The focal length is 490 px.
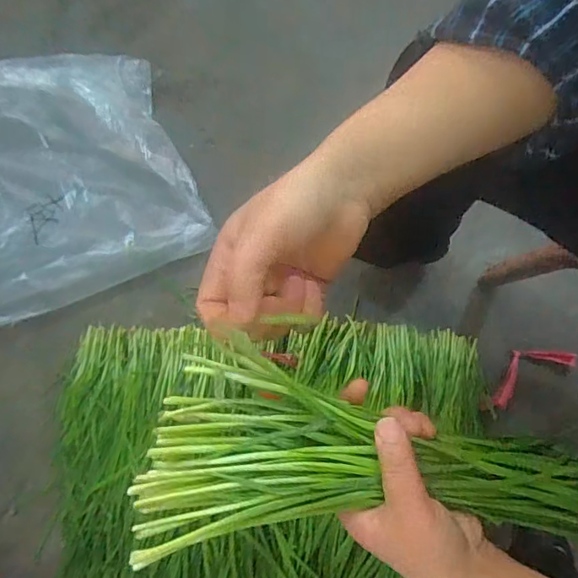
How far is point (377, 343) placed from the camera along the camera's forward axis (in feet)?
2.27

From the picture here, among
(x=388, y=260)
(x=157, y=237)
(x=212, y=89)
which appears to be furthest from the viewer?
(x=212, y=89)

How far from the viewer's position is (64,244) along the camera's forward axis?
83.2cm

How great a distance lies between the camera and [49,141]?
35.12 inches

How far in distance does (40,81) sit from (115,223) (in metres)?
0.30

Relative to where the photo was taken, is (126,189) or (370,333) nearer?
(370,333)

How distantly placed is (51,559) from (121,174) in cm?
62.7

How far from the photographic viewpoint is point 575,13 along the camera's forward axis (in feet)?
0.84

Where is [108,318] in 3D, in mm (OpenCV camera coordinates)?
(-304, 52, 849)

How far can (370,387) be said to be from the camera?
0.68 metres

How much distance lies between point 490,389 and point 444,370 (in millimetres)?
86

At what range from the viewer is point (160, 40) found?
1126mm

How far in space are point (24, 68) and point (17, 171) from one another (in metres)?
0.17

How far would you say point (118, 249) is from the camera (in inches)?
32.58

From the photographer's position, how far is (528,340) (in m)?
0.75

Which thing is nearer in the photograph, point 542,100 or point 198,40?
point 542,100

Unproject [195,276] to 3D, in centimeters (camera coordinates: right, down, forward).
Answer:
(-15.6, -1.9, 83.8)

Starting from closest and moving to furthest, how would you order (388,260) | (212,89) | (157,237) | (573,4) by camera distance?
1. (573,4)
2. (388,260)
3. (157,237)
4. (212,89)

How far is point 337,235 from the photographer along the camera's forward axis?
0.994 ft

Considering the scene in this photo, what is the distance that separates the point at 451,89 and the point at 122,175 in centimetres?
70.6

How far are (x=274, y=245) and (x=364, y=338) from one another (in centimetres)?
47.6

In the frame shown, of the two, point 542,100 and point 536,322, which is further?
point 536,322

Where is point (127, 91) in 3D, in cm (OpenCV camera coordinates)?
(-27.9, -34.4, 89.5)
